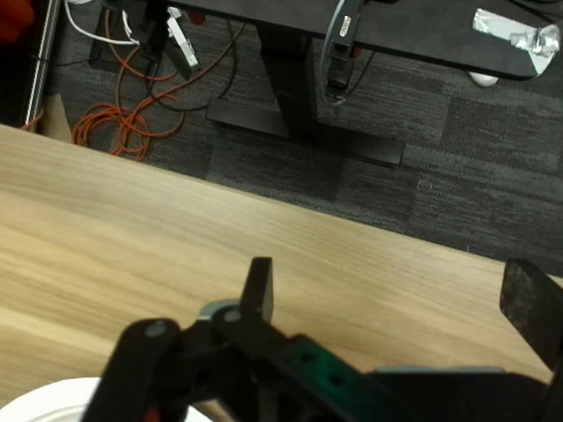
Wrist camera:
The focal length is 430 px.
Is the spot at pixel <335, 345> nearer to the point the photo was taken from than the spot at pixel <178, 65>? yes
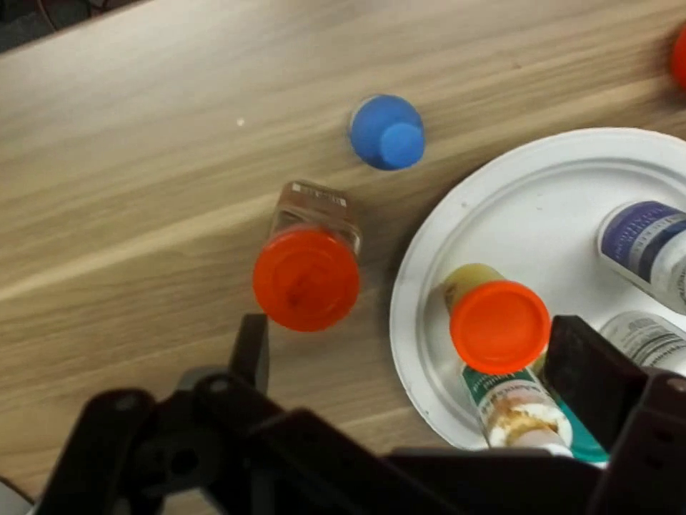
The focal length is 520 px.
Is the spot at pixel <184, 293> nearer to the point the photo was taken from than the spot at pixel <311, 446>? no
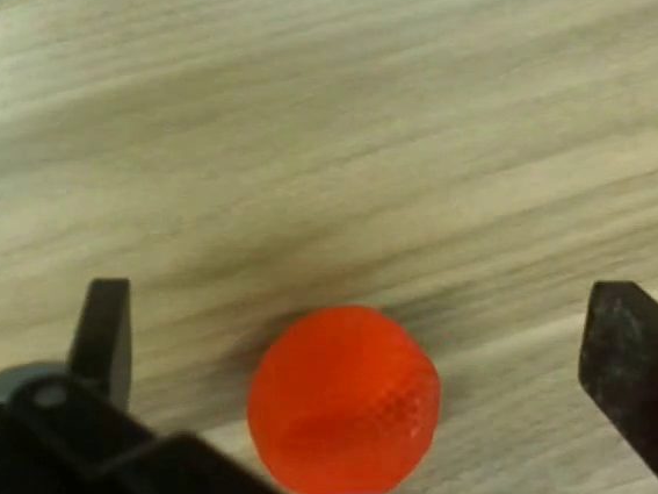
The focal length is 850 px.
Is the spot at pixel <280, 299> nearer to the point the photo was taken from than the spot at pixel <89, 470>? no
